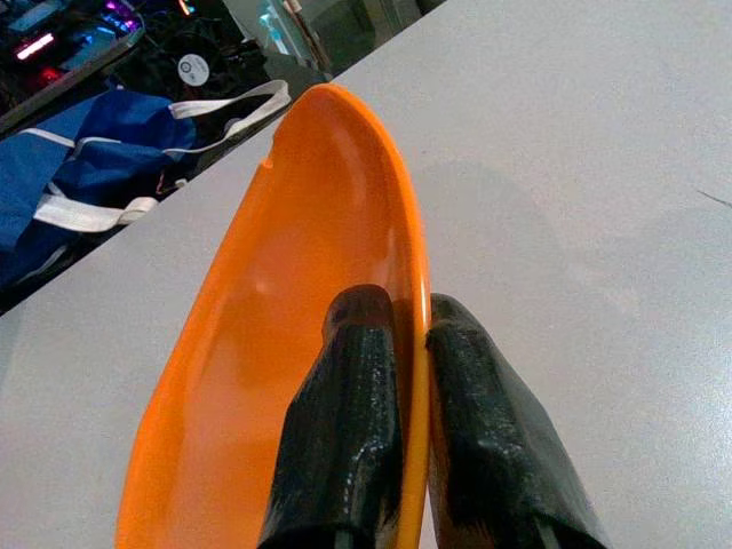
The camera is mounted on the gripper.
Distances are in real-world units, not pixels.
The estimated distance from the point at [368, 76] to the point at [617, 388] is 409 millimeters.
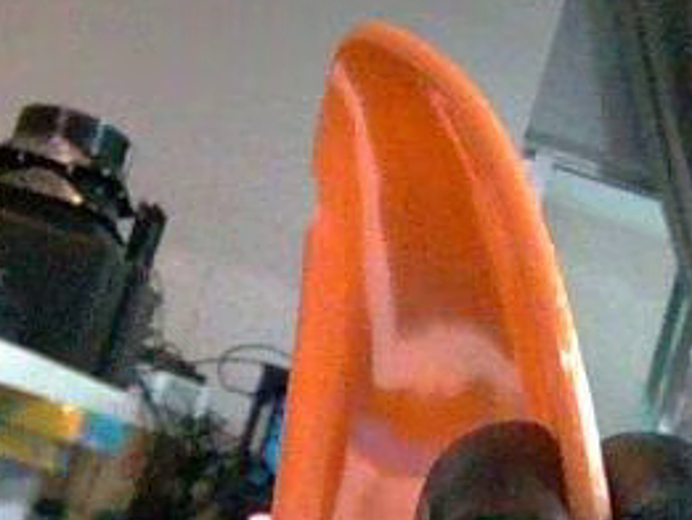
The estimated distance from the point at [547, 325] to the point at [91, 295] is 1166 millimeters.
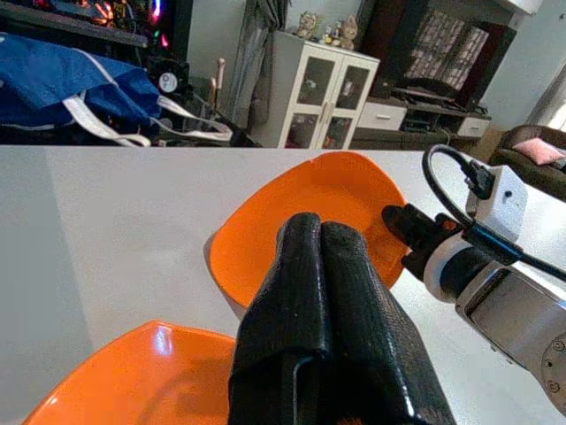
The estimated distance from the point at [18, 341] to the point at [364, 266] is 330 millimeters.
